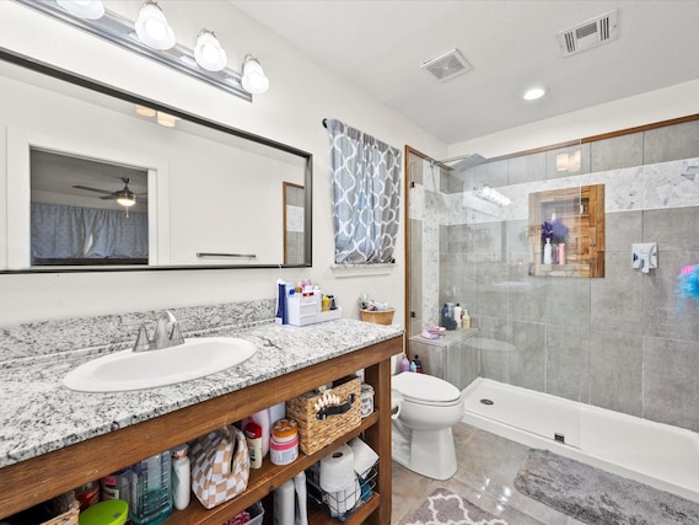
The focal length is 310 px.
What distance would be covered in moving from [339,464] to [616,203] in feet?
8.50

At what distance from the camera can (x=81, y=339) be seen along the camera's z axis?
42.5 inches

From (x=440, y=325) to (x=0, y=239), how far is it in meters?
2.69

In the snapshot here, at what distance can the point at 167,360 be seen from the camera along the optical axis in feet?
3.69

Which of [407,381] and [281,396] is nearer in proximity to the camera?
[281,396]

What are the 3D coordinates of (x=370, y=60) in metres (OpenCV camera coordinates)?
(0.13, -1.19, 1.82)

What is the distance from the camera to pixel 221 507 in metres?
0.89

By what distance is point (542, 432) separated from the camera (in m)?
2.08

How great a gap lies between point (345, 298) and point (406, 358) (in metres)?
0.82

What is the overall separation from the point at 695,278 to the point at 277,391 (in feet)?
8.10

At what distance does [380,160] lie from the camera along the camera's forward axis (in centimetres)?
217

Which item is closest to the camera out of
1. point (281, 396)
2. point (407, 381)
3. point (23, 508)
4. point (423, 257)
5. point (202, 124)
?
point (23, 508)

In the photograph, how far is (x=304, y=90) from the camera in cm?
177

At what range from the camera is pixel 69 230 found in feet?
3.51

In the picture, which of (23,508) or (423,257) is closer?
(23,508)

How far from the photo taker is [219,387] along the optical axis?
0.82 metres

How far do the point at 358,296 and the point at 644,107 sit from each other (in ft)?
7.94

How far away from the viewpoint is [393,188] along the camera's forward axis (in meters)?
2.29

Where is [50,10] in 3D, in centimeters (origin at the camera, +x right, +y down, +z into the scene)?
(-95, -81, 104)

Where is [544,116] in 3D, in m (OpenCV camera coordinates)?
(1.60, -1.19, 2.43)

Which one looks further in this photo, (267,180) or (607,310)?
(607,310)

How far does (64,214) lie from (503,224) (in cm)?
277

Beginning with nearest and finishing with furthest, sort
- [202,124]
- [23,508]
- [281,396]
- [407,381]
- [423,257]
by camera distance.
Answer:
[23,508] → [281,396] → [202,124] → [407,381] → [423,257]
